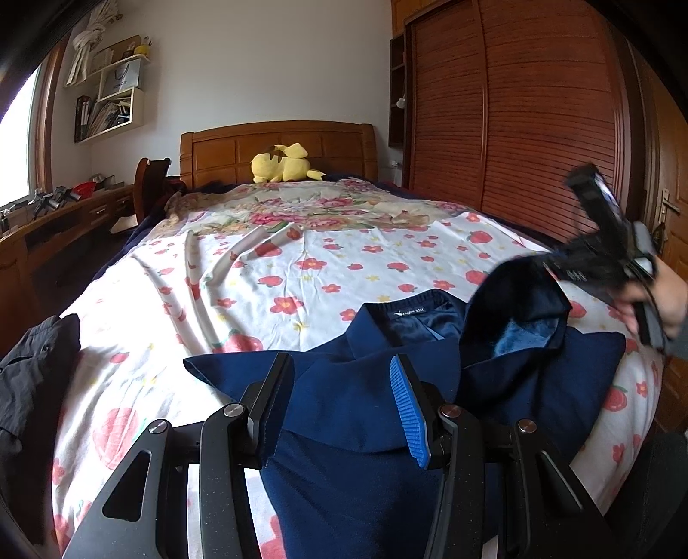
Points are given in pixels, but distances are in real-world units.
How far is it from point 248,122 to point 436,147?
1291mm

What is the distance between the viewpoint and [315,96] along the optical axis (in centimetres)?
164.4

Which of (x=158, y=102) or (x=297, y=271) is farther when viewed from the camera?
(x=158, y=102)

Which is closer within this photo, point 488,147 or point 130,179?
point 488,147

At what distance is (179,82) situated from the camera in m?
1.217

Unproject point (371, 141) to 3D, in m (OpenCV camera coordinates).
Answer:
(0.229, -1.176, 1.963)

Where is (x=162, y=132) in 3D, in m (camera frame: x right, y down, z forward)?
(-1.274, -1.092, 1.357)

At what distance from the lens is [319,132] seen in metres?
1.794

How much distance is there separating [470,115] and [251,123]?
1.428 m

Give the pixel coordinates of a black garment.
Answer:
(30, 370)

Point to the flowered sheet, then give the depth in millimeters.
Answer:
(301,275), 520 millimeters

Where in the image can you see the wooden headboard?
[274,139]

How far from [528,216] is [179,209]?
1.729 m

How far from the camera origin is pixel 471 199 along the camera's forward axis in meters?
1.282

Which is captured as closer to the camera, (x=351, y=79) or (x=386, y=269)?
(x=386, y=269)

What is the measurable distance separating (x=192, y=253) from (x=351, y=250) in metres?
0.438

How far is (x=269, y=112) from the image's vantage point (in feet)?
5.237

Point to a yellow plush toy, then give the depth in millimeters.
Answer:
[282, 162], 1678 millimeters

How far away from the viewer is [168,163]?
1219 millimetres

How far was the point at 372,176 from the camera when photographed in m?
2.099

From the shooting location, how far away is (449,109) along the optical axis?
1.224 metres

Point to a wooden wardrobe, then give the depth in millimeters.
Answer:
(516, 108), 797 millimeters
